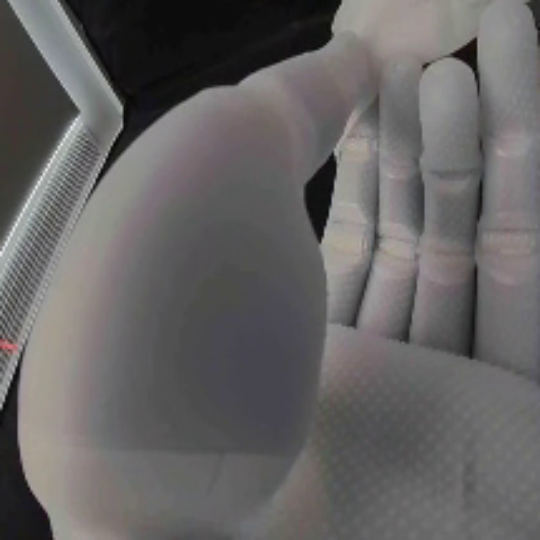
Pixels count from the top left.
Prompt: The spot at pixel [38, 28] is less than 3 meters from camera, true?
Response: yes

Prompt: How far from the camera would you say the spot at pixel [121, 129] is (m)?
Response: around 1.5 meters

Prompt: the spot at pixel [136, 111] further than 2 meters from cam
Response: no

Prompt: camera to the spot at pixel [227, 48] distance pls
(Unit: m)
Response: around 1.2 meters

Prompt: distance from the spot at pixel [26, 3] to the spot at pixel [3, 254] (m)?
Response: around 0.8 meters

